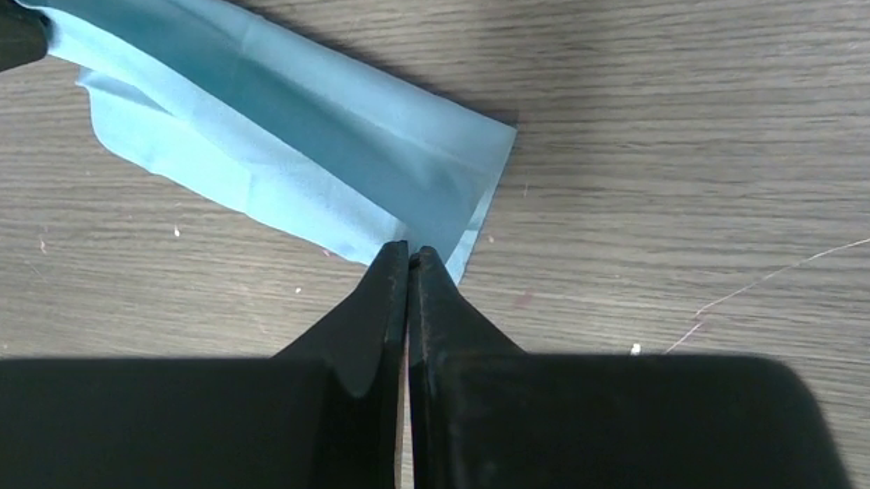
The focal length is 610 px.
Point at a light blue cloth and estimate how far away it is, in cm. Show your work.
Pixel: (241, 111)
Edges: (50, 26), (485, 218)
Apparent span = √((485 - 50)² + (218 - 26)²) = 475 px
True span ≈ 12.5 cm
Depth = focal length × true span / apparent span = 610 × 12.5 / 475 = 16.1 cm
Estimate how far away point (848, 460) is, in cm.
16.9
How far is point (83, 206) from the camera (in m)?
0.229
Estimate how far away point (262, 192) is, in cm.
18.7
